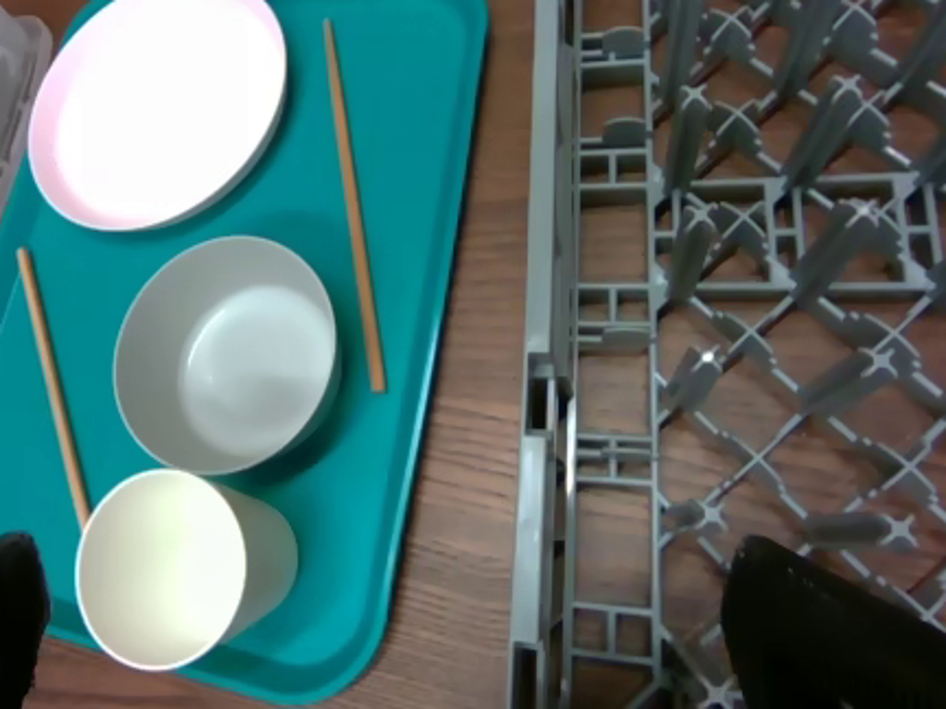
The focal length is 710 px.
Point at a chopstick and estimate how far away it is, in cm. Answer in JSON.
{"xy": [331, 51], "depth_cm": 44.2}
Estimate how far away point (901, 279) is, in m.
0.304
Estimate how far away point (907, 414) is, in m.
0.300
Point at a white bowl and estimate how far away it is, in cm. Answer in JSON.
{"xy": [228, 338], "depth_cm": 39.8}
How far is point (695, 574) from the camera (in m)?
0.303
